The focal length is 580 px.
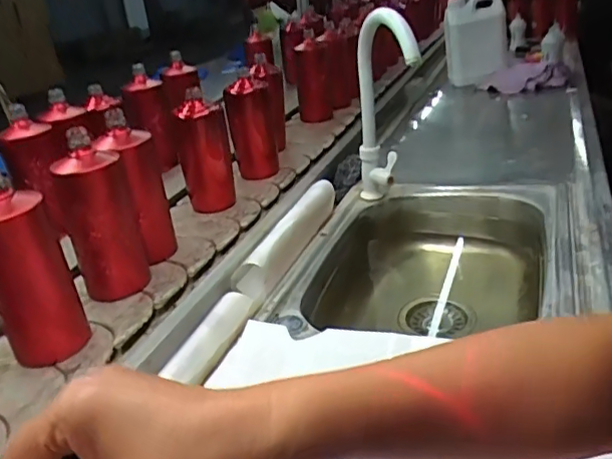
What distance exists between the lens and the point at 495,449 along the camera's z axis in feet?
1.020

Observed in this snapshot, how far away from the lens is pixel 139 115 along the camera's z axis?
1196mm

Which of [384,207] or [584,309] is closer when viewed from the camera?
[584,309]

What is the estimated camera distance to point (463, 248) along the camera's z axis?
90.5 cm

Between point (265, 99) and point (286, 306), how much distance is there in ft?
1.722

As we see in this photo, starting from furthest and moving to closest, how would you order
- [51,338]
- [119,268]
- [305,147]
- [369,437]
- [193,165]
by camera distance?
1. [305,147]
2. [193,165]
3. [119,268]
4. [51,338]
5. [369,437]

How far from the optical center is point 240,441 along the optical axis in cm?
24.3

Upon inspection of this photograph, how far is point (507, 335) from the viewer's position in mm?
322

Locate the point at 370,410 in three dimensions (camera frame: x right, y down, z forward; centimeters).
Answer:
(3.1, 8.8, 27.9)

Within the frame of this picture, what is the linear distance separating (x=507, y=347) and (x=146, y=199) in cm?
57.4

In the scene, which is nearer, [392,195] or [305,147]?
[392,195]

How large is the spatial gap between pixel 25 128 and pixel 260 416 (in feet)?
2.650

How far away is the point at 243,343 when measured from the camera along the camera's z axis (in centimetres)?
62.8

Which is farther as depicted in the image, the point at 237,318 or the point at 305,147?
the point at 305,147

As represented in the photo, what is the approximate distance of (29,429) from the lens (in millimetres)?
244

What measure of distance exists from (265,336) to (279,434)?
1.219 feet

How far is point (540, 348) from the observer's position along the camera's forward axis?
31.9 cm

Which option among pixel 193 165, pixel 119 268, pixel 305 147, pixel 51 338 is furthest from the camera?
pixel 305 147

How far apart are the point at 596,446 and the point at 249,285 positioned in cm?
48.5

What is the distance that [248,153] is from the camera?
1.087 m

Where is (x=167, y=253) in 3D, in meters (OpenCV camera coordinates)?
(-0.200, 0.034, 0.829)

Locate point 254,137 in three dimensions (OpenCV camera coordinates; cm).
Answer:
(-9.8, -17.4, 109.0)

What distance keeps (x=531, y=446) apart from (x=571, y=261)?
442 millimetres
